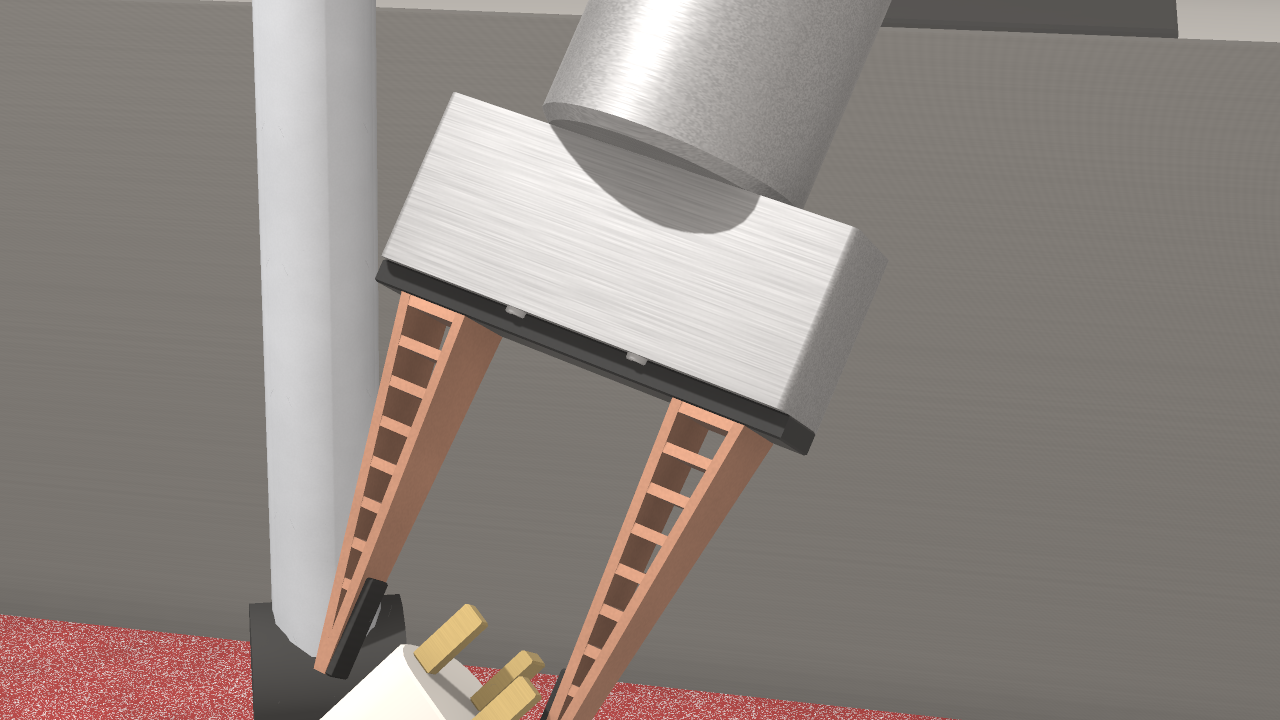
Operator: How far away from the viewer does point <775, 603> sit?
Robot: 1.39 m.
Operator: Could you work out the distance between point <1248, 175> and point <296, 86>?
Robot: 0.63 m.
Operator: For my depth test, please say which of point <515, 350> and point <360, 430> is the farther object.
Robot: Point <515, 350>.
